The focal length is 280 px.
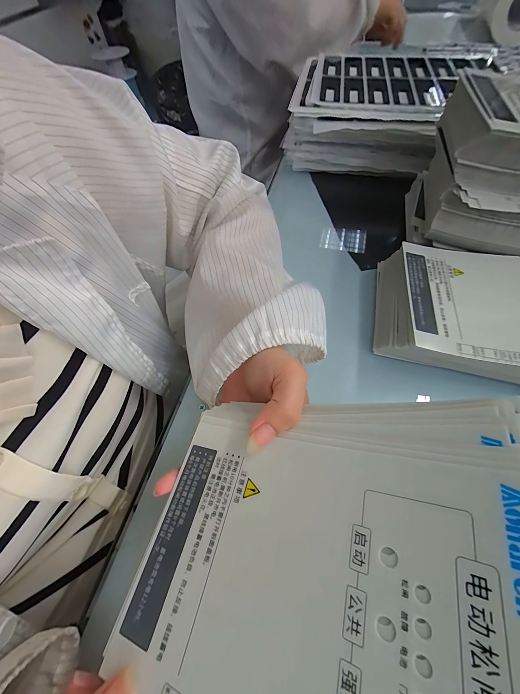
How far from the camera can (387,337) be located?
26.2 cm

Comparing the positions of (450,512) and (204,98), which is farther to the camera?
(204,98)

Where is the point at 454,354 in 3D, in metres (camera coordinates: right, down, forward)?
(0.161, 0.007, 0.229)

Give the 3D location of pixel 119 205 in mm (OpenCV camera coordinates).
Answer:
(-112, -113, 221)

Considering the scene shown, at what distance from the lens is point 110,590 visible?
0.810 ft

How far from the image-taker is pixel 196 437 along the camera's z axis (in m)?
0.195

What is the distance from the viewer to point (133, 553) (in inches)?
10.46

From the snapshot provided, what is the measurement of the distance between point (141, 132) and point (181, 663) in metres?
0.327

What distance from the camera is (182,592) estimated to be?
146 mm

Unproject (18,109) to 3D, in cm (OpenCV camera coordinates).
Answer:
(-13.8, -13.6, 15.8)

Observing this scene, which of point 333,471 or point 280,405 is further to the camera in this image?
point 280,405

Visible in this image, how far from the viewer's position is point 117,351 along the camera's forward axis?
23.5cm

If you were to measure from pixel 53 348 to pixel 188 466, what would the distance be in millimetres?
126

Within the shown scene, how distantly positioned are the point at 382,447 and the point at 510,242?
0.282m

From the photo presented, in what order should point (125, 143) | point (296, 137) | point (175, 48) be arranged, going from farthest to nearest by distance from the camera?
1. point (175, 48)
2. point (296, 137)
3. point (125, 143)

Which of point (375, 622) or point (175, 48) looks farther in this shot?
point (175, 48)

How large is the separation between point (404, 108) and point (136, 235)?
1.234 feet

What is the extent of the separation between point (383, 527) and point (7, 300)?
0.770ft

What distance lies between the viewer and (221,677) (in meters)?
0.123

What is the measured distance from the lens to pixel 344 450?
0.500 ft

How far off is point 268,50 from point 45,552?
866 mm

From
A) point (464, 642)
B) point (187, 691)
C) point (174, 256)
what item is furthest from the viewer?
point (174, 256)

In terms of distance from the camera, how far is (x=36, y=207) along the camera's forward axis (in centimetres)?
17.1
